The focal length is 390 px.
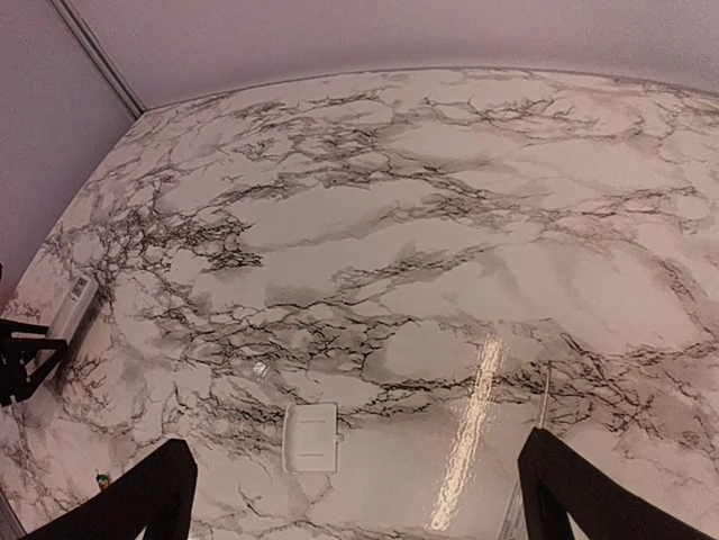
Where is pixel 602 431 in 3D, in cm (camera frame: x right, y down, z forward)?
(15.2, 9.9, 18.6)

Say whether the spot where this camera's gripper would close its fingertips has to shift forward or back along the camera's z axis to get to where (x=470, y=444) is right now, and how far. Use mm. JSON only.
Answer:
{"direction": "forward", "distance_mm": 117}

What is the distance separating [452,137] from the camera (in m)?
0.365

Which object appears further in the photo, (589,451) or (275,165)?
(275,165)

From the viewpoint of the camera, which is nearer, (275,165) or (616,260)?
(616,260)

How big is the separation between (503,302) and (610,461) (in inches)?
5.16

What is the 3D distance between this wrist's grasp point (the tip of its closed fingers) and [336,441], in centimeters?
15.6

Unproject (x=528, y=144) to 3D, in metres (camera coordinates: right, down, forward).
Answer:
(0.168, -0.116, 0.329)

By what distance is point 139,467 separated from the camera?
7.2 cm

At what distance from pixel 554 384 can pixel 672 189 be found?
0.212 metres

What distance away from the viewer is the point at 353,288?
30.2cm

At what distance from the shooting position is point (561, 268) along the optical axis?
0.254 metres

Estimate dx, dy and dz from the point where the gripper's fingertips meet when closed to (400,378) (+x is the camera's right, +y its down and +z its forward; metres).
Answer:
(0.031, 0.023, 0.156)

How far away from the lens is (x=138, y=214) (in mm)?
477

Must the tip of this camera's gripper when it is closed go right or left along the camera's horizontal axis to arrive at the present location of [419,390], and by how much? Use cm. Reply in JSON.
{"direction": "right", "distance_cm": 4.2}

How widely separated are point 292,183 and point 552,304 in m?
0.278

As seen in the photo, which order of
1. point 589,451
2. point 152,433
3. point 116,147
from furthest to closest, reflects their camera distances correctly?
1. point 116,147
2. point 152,433
3. point 589,451

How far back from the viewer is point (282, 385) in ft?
0.896

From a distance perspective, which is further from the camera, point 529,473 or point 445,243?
point 445,243

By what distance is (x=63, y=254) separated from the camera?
509mm

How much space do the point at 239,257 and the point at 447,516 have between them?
0.931 feet

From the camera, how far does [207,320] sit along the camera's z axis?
13.01 inches

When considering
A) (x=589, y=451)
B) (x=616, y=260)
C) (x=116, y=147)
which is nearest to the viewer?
(x=589, y=451)

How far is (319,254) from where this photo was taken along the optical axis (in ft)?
1.088

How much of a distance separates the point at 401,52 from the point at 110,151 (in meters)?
0.603

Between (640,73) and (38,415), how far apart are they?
0.839 meters

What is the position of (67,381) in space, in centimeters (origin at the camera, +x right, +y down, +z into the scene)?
(-32.3, 13.0, 34.7)
